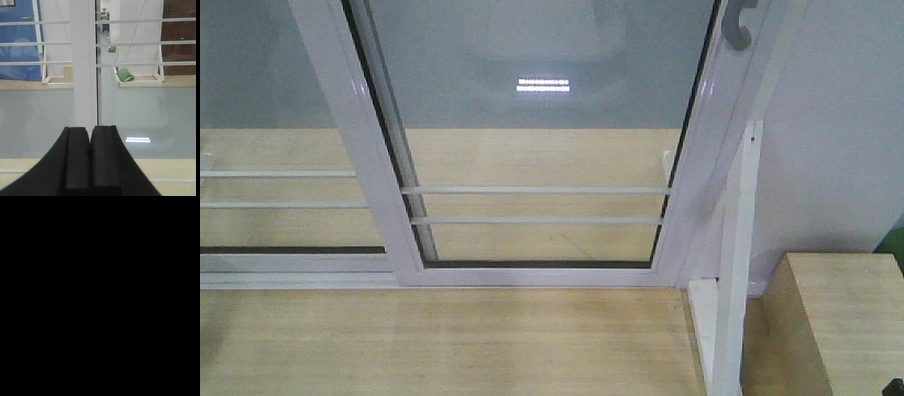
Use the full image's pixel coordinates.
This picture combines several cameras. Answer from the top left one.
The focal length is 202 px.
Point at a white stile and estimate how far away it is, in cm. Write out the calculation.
Location: (82, 61)
Edges: (73, 66), (95, 66)
Span in the image = 95 - 73 = 22 px
Actual span ~ 7.4 cm
Depth = focal length * actual span / span in the image = 202 * 7.4 / 22 = 67.9 cm
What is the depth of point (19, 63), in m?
0.68
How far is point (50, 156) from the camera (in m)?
0.09
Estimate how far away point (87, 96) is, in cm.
68.5
